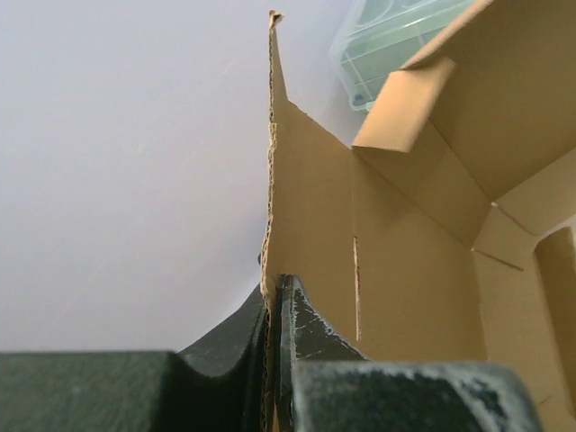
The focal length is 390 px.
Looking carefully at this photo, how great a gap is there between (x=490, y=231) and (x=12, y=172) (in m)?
0.587

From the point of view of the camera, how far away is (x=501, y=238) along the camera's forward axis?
42.1 centimetres

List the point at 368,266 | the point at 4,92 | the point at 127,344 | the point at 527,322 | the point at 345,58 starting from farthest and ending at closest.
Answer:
the point at 127,344, the point at 345,58, the point at 4,92, the point at 527,322, the point at 368,266

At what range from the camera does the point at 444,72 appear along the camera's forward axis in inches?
9.30

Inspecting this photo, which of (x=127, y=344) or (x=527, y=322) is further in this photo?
(x=127, y=344)

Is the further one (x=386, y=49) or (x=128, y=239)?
(x=128, y=239)

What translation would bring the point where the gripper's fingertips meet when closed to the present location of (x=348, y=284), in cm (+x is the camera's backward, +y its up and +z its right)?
(-7.3, -1.4, 3.7)

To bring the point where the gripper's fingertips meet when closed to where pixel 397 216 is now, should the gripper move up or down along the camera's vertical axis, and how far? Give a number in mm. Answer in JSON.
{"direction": "up", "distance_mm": 25}

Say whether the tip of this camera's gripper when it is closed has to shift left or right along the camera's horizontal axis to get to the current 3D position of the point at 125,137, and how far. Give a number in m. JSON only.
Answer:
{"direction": "left", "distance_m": 0.228}

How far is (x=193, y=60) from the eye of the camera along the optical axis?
0.579 m

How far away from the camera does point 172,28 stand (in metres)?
0.555

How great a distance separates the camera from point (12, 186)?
505mm

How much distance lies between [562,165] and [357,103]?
330 millimetres

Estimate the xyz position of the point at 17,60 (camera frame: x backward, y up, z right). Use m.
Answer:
(-0.482, 0.190, -0.330)

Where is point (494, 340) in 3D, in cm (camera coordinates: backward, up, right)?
(-38.3, -12.7, 21.1)

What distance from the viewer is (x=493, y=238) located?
0.421 metres

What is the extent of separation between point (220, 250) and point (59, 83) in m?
0.336

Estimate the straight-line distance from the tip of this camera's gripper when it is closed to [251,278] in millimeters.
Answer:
583

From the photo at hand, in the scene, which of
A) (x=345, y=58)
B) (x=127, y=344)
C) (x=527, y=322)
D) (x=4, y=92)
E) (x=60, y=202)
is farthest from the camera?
(x=127, y=344)

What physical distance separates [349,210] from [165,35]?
45.4cm

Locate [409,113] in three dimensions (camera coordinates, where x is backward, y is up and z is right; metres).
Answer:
(-0.235, 0.063, 0.075)

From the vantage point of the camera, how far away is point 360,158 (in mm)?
264

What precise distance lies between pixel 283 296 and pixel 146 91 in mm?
514

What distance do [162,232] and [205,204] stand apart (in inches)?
3.19

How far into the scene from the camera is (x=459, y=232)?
39.7cm

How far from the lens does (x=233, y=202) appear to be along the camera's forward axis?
26.27 inches

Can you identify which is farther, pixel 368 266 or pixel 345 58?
pixel 345 58
